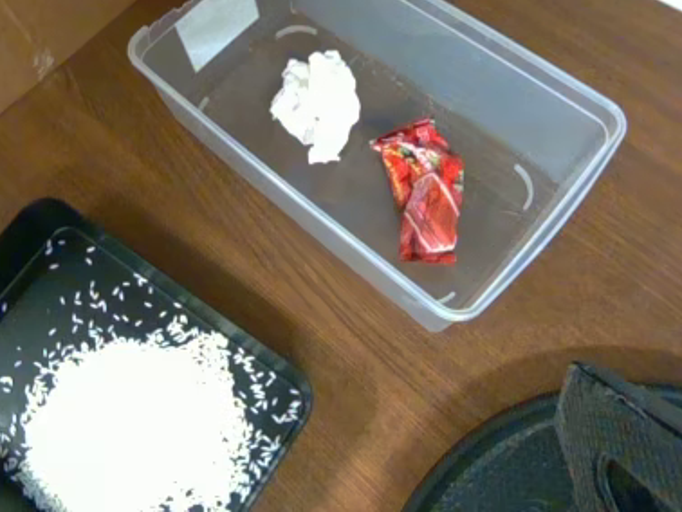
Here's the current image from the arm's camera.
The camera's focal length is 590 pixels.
Lining my fingers up with the black bin near <9, 253> takes a sideways move of 0.210 m left.
Lining my fingers up with the tissue near <316, 101> takes a sideways move of 0.029 m right.
Looking down the gripper's axis, the fingertips are behind the black bin near <9, 253> by 0.312 m.
Along the gripper's pointing direction, the tissue near <316, 101> lies ahead of the fingertips by 0.395 m.
